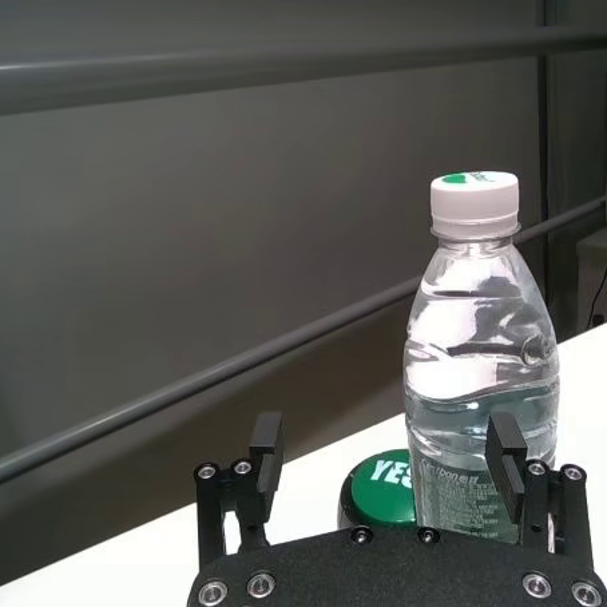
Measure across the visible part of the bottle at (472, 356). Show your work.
Physical size ≈ 5.9 cm
Opposite edges: (404, 356), (556, 356)
Size in pixels = 556 - 404 = 152 px
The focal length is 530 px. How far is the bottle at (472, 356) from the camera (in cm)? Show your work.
Depth = focal length · physical size / size in pixels = 530 · 5.9 / 152 = 20.6 cm
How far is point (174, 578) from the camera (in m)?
0.313
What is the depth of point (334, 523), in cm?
33.9
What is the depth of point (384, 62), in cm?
66.5
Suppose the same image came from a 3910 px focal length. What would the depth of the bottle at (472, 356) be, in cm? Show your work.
Depth = focal length · physical size / size in pixels = 3910 · 5.9 / 152 = 151.8 cm
